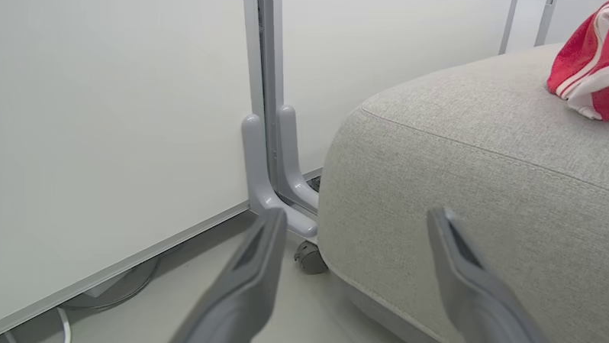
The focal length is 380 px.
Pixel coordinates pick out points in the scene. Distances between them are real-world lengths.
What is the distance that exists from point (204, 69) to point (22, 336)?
0.455 m

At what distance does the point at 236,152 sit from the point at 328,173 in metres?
0.258

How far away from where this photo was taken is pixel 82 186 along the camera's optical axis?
0.515 m

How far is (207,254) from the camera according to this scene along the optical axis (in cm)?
71.1

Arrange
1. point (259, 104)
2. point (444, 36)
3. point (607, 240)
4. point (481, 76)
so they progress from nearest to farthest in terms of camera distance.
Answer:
point (607, 240) → point (481, 76) → point (259, 104) → point (444, 36)

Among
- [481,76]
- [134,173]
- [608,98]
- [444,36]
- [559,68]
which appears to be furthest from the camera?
[444,36]

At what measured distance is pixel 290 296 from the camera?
1.992 feet

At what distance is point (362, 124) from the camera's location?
417mm

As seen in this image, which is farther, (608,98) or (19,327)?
(19,327)

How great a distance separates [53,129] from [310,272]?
0.415 metres

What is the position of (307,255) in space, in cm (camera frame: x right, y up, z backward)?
(0.7, -14.6, -64.9)

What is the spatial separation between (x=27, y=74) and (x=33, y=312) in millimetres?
302

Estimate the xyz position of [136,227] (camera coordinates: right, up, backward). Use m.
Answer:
(-0.241, -0.082, -0.585)

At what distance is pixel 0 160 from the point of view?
0.447 m

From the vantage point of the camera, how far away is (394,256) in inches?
15.48

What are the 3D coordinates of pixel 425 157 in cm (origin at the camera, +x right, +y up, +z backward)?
(11.7, 1.4, -34.7)

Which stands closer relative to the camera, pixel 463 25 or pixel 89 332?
pixel 89 332

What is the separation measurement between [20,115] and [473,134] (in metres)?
0.475

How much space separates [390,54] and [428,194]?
603 mm

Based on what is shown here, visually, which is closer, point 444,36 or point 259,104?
point 259,104

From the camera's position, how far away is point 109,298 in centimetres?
61.7

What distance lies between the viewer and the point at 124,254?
1.925ft

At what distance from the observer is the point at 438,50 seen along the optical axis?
994 millimetres
